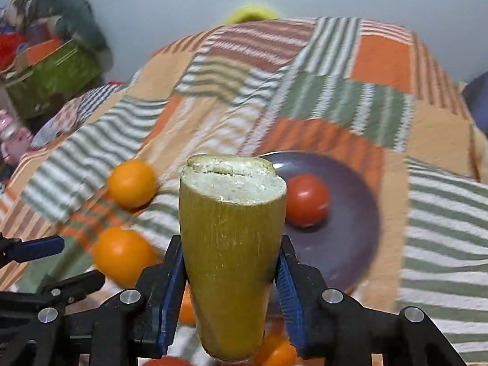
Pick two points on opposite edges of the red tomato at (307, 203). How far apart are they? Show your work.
Actual size: about 4.9 cm
Endpoints: (307, 174), (307, 226)
Size in the image = 226 - 174 = 52 px
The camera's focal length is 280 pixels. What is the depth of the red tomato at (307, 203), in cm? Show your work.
Depth = focal length * actual size / size in the image = 280 * 4.9 / 52 = 26.4 cm
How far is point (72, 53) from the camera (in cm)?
127.7
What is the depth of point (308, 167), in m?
0.31
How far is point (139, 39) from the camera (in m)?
1.36
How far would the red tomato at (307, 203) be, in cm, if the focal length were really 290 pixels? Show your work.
Depth = focal length * actual size / size in the image = 290 * 4.9 / 52 = 27.3 cm
